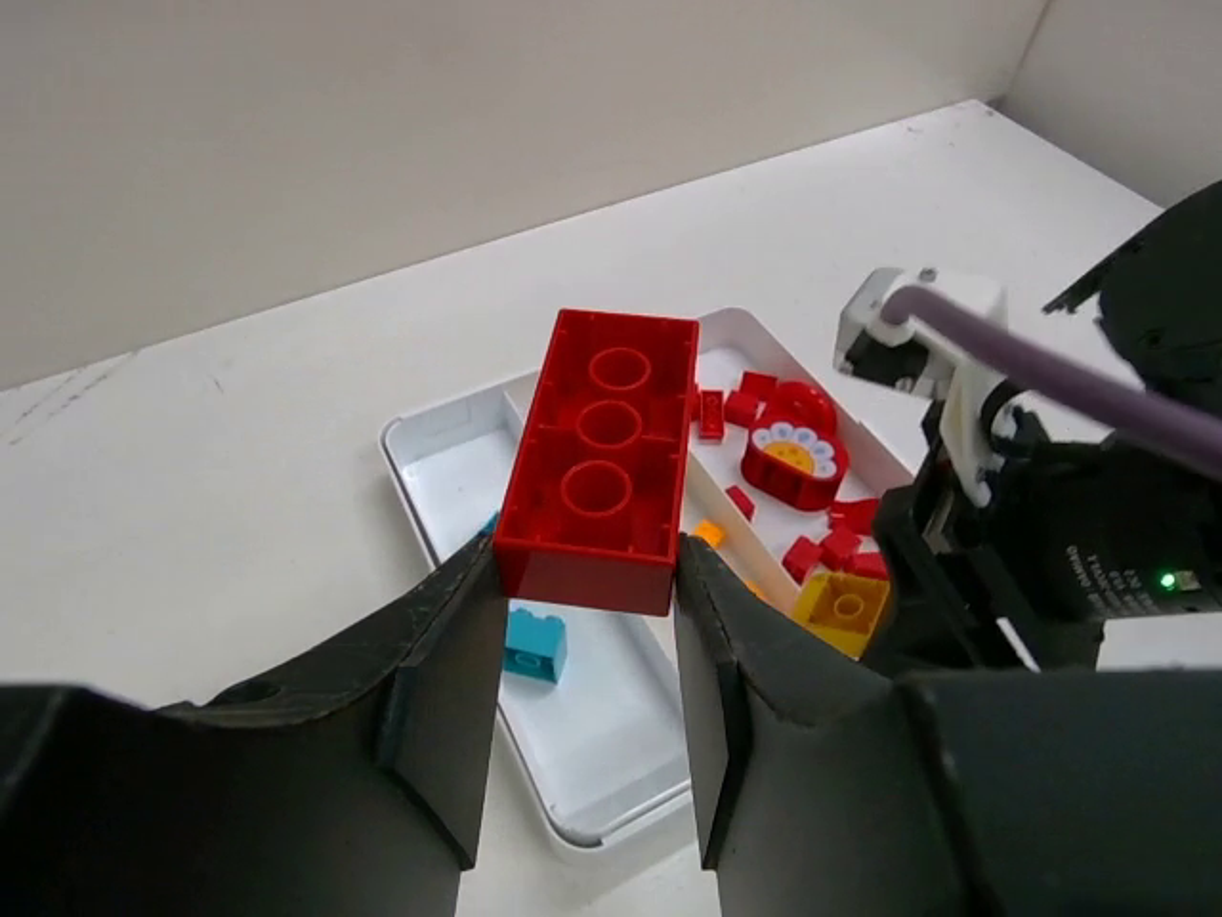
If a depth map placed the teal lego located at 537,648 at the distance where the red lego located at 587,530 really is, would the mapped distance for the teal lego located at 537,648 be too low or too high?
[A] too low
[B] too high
A
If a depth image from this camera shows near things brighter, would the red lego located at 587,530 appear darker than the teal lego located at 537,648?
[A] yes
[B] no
B
